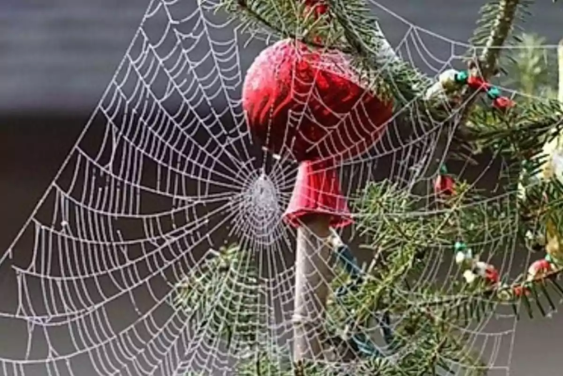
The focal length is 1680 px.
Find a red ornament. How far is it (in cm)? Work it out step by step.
Position in the image: (311, 119)
Opposite edges: (289, 40), (341, 224)
Span in pixels = √((341 - 289)² + (224 - 40)²) = 191 px
Actual span ≈ 12.4 cm
Distance from the camera = focal length × actual span / span in pixels = 1680 × 12.4 / 191 = 109.1 cm
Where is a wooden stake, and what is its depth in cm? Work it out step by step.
Position in the image: (311, 285)
Opposite edges: (306, 359), (315, 215)
Span in pixels = √((315 - 306)² + (359 - 215)²) = 144 px
Actual span ≈ 9.5 cm
Distance from the camera = focal length × actual span / span in pixels = 1680 × 9.5 / 144 = 110.8 cm
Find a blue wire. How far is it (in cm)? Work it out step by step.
Position in the image: (353, 285)
Opposite edges: (340, 245), (380, 356)
Span in pixels = √((380 - 340)² + (356 - 245)²) = 118 px
Actual span ≈ 7.9 cm
Distance from the camera = focal length × actual span / span in pixels = 1680 × 7.9 / 118 = 112.5 cm
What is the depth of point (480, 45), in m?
1.054
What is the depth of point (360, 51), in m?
1.024
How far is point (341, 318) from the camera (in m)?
1.109
